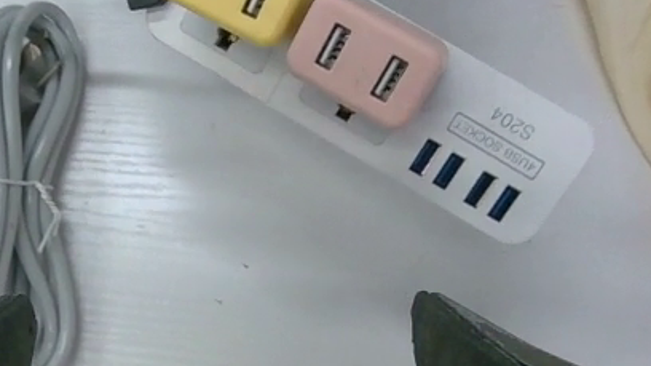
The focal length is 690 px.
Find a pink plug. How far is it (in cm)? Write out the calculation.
Location: (358, 53)
Edge pixels: (302, 24), (430, 93)
Span in the image = √((430 − 302)² + (93 − 24)²) = 145 px
Physical span ≈ 4.0 cm
Distance = focal length × physical span / span in the image = 690 × 4.0 / 145 = 19.0 cm
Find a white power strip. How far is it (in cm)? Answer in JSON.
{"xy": [490, 152], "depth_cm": 22.8}
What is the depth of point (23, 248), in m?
0.310
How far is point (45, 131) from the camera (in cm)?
32.3
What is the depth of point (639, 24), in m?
0.336
